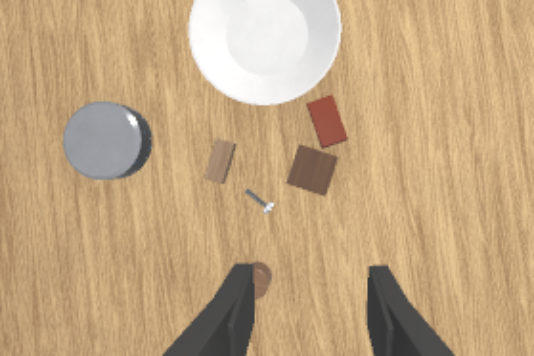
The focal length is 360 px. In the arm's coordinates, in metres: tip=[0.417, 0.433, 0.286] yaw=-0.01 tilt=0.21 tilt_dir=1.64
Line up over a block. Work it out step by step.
Block: pixel (326, 121)
Where the gripper would land: (315, 202)
Offset right in the image ~ 0.010 m
Offset up in the image ~ 0.088 m
Image right, in the arm's axes = (cos(yaw), sin(yaw)) = (cos(-0.01), sin(-0.01)) = (1.000, -0.010)
Image up, in the arm's axes = (-sin(yaw), cos(yaw)) = (0.010, 1.000)
Move = offset right * image right + offset up * image up = 0.010 * (1.000, -0.010) + 0.088 * (0.010, 1.000) = (0.011, 0.088) m
Target = tip + move = (0.417, 0.433) + (0.011, 0.088) = (0.428, 0.521) m
Distance to move = sqrt(0.011**2 + 0.088**2) = 0.089 m
Lined up before moving (within 0.02 m)? 0.089 >= 0.02, so no
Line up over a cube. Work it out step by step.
Cube: pixel (312, 171)
Where the gripper would land: (315, 202)
Offset right in the image ~ -0.003 m
Offset up in the image ~ 0.036 m
Image right, in the arm's axes = (cos(yaw), sin(yaw)) = (cos(-0.01), sin(-0.01)) = (1.000, -0.010)
Image up, in the arm's axes = (-sin(yaw), cos(yaw)) = (0.010, 1.000)
Move = offset right * image right + offset up * image up = -0.003 * (1.000, -0.010) + 0.036 * (0.010, 1.000) = (-0.003, 0.036) m
Target = tip + move = (0.417, 0.433) + (-0.003, 0.036) = (0.414, 0.469) m
Distance to move = sqrt((-0.003)**2 + 0.036**2) = 0.036 m
Lined up before moving (within 0.02 m)? 0.036 >= 0.02, so no
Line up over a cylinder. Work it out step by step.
Cylinder: pixel (261, 278)
Where the gripper would land: (315, 202)
Offset right in the image ~ -0.056 m
Offset up in the image ~ -0.078 m
Image right, in the arm's axes = (cos(yaw), sin(yaw)) = (cos(-0.01), sin(-0.01)) = (1.000, -0.010)
Image up, in the arm's axes = (-sin(yaw), cos(yaw)) = (0.010, 1.000)
Move = offset right * image right + offset up * image up = -0.056 * (1.000, -0.010) + (-0.078) * (0.010, 1.000) = (-0.057, -0.077) m
Target = tip + move = (0.417, 0.433) + (-0.057, -0.077) = (0.360, 0.356) m
Distance to move = sqrt((-0.057)**2 + (-0.077)**2) = 0.096 m
Lined up before moving (within 0.02 m)? 0.096 >= 0.02, so no
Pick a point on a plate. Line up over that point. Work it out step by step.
Plate: pixel (265, 29)
Where the gripper would land: (315, 202)
Offset right in the image ~ -0.060 m
Offset up in the image ~ 0.195 m
Image right, in the arm's axes = (cos(yaw), sin(yaw)) = (cos(-0.01), sin(-0.01)) = (1.000, -0.010)
Image up, in the arm's axes = (-sin(yaw), cos(yaw)) = (0.010, 1.000)
Move = offset right * image right + offset up * image up = -0.060 * (1.000, -0.010) + 0.195 * (0.010, 1.000) = (-0.058, 0.196) m
Target = tip + move = (0.417, 0.433) + (-0.058, 0.196) = (0.359, 0.629) m
Distance to move = sqrt((-0.058)**2 + 0.196**2) = 0.204 m
Lined up before moving (within 0.02 m)? 0.204 >= 0.02, so no
